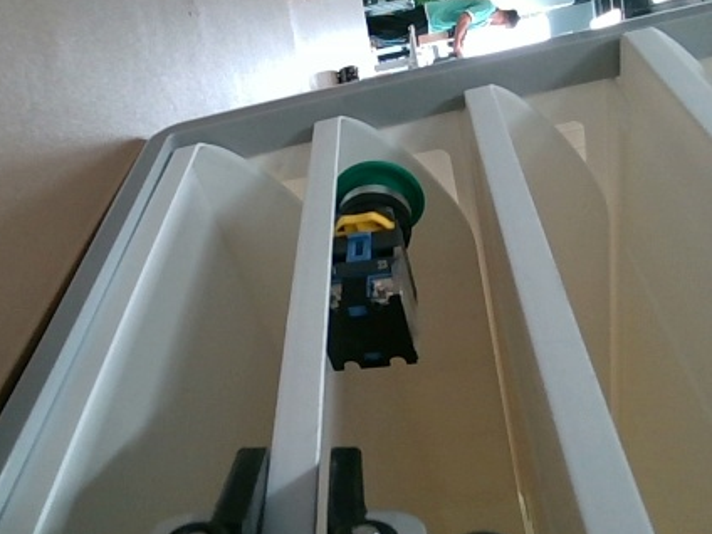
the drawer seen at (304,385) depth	16.7 cm
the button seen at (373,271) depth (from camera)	21.2 cm
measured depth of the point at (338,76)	89.3 cm
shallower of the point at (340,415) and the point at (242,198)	the point at (340,415)
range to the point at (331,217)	22.5 cm
